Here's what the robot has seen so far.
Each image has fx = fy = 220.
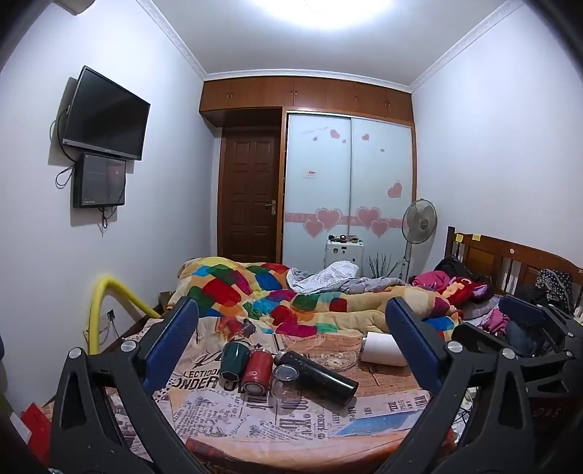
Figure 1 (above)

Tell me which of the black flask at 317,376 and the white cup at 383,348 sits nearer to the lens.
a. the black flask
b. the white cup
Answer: a.
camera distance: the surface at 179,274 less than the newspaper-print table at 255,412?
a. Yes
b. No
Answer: b.
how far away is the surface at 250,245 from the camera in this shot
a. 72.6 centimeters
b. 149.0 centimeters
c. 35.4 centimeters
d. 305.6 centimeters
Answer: d.
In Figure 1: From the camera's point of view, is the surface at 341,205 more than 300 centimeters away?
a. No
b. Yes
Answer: a.
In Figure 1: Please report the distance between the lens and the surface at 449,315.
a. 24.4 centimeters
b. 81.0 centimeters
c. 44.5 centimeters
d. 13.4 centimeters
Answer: b.
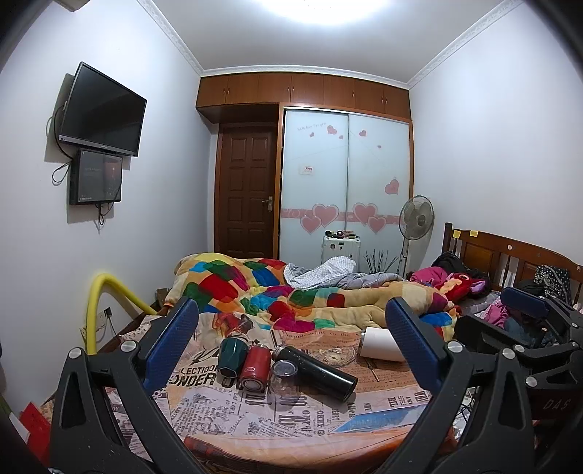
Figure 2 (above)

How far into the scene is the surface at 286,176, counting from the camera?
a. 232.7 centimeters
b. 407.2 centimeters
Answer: a.
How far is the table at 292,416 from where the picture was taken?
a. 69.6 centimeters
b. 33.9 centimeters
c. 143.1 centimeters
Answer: b.
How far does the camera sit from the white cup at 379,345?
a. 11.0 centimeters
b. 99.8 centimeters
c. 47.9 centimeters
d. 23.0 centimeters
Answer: c.
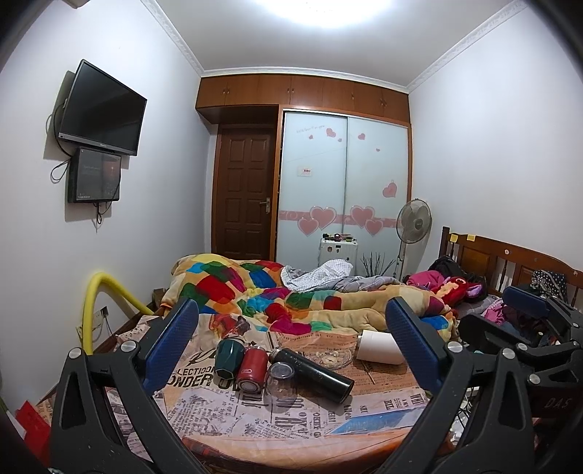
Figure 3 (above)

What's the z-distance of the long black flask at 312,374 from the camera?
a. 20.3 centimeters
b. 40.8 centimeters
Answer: b.
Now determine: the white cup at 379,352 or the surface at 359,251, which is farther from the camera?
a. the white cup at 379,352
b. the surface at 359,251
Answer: b.
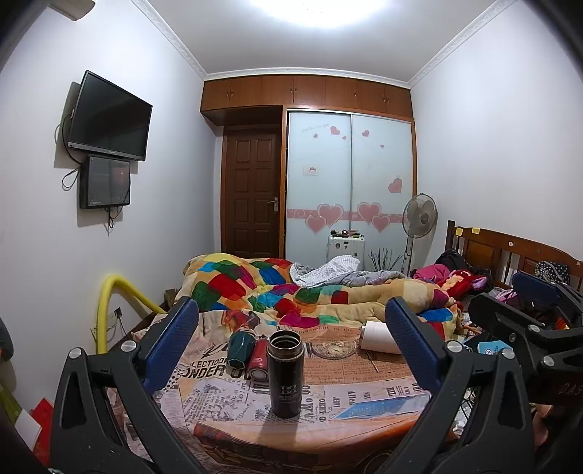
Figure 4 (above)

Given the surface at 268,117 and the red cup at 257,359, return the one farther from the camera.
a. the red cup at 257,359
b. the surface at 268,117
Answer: b.
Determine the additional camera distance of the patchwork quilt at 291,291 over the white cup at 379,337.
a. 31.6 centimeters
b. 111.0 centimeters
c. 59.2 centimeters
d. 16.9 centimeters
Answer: c.
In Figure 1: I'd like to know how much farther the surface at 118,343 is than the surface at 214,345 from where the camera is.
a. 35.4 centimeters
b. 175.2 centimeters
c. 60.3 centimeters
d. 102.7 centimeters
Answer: a.
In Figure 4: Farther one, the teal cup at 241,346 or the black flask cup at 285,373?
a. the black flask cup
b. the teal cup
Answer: b.
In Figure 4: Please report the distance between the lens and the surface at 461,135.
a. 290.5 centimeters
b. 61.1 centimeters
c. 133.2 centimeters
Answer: c.
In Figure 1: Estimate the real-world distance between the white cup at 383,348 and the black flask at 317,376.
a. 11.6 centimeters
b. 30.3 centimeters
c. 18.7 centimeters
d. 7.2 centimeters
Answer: c.
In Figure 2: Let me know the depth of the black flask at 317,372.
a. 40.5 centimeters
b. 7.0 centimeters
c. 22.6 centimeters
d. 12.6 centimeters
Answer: a.
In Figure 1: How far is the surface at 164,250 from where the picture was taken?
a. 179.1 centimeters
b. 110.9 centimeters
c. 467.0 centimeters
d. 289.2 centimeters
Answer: a.
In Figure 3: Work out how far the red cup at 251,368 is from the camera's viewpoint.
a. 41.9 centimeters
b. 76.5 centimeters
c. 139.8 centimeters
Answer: a.
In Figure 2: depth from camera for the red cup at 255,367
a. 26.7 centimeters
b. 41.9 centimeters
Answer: b.
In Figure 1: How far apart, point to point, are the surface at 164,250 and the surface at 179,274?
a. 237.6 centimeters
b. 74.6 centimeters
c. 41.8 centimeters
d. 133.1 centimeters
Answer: b.
